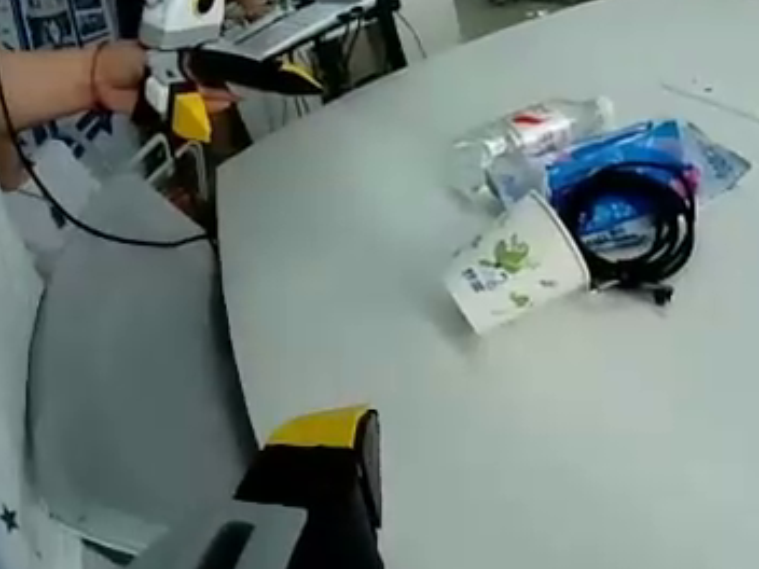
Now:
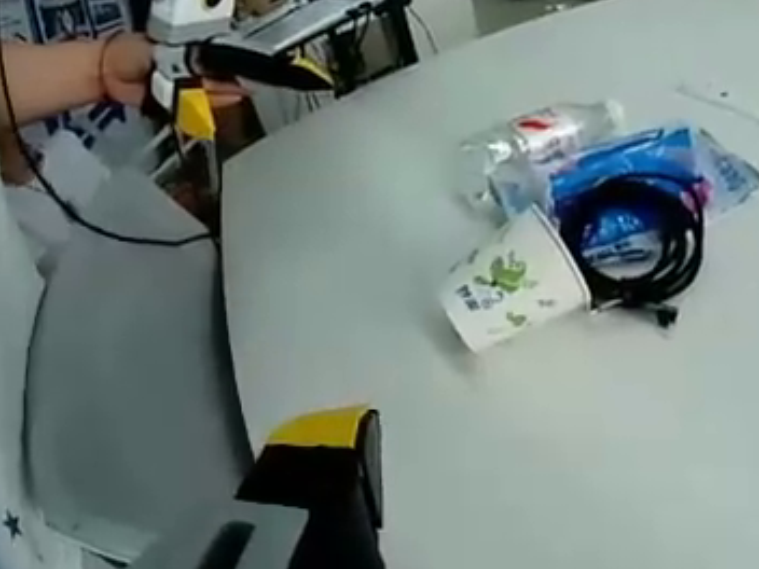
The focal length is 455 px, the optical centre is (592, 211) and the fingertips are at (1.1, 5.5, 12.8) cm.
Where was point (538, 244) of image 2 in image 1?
[539, 227]
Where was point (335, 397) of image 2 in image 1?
[333, 394]
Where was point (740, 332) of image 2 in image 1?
[733, 311]
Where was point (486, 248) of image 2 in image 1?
[488, 233]
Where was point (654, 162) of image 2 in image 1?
[645, 152]
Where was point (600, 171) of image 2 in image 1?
[593, 161]
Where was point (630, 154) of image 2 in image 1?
[621, 145]
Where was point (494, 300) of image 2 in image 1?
[498, 281]
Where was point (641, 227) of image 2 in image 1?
[634, 214]
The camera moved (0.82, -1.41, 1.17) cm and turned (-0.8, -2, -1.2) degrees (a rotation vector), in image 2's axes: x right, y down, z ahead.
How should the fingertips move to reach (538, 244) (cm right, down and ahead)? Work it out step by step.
Same point in image 1: (539, 227)
Lens distortion: small
Without the rotation = (539, 227) rotated by (0.8, 2, 1.2) degrees = (555, 220)
Parallax in y = 220 - 244 = -24 px
Pixels from centre = 220 - 211 = 9 px
Depth = (focal length · move down - pixels from centre · move ahead) / parallax = (455 · (-1.41) - 9 · 1.17) / (-24) = (-641.55 - 10.53) / (-24) = -652.08 / (-24) = 27.2 cm
Right of the camera = (x - centre x) · depth / focal length = (538 - 592) · 27.2 / 455 = -3.2 cm
Down from the camera = (y - centre y) · depth / focal length = (244 - 211) · 27.2 / 455 = 2.0 cm
Offset = (right, down, depth) - fingertips = (-3.2, 2.0, 27.2) - (1.1, 5.5, 12.8) = (-4.3, -3.5, 14.4) cm
Between the fingers? no
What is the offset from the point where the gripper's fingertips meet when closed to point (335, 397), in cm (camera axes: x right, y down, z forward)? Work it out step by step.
Same point in image 1: (333, 394)
Lens distortion: too large to triangulate
Depth ≈ 25.8 cm
Right of the camera ≈ -17.8 cm
Down from the camera ≈ 12.9 cm
Offset = (right, down, depth) - fingertips = (-17.8, 12.9, 25.8) - (1.1, 5.5, 12.8) = (-18.9, 7.4, 13.0) cm
Between the fingers? no
